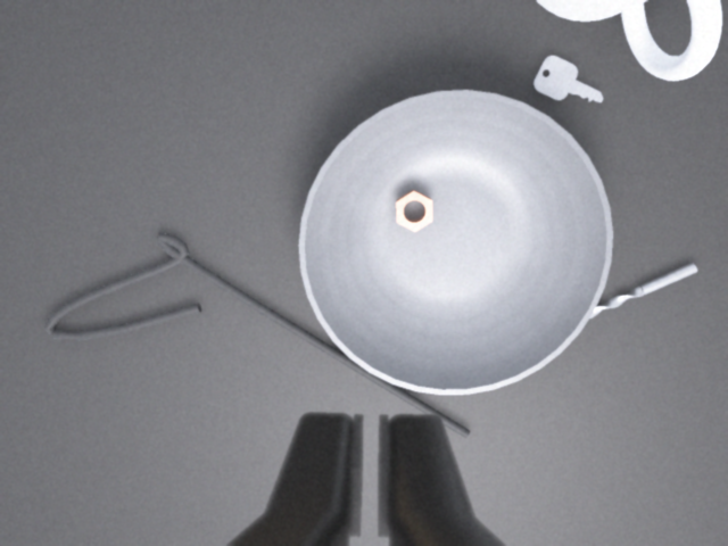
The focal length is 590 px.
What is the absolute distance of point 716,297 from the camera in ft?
1.119

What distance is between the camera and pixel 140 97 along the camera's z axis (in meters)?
0.326

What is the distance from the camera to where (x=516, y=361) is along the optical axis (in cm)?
32.6

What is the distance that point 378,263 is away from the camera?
1.116ft

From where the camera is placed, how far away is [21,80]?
1.070 ft

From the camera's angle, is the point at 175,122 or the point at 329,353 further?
the point at 329,353

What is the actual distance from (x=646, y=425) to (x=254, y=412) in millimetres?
244

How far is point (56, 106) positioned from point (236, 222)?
0.117m

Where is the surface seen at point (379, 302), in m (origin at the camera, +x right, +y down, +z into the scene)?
(0.009, 0.017, 0.341)

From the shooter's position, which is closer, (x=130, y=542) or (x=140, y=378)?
(x=140, y=378)

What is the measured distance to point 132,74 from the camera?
12.71 inches

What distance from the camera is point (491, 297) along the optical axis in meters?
0.343

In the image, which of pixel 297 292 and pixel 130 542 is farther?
pixel 130 542

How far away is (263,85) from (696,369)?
11.88 inches

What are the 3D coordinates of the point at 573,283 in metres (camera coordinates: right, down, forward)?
(0.113, 0.006, 0.319)

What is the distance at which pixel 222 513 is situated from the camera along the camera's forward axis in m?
0.393

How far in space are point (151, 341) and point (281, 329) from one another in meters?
0.081
